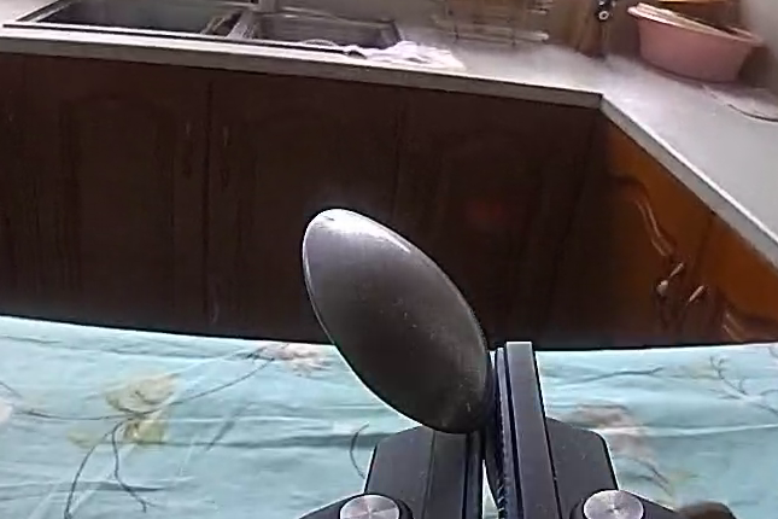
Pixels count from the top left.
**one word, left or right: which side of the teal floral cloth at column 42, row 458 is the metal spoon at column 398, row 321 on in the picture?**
right

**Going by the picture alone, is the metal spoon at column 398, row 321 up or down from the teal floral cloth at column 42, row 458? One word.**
up

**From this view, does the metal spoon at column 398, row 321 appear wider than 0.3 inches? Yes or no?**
yes

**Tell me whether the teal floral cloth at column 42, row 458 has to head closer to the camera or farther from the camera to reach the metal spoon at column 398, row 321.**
closer

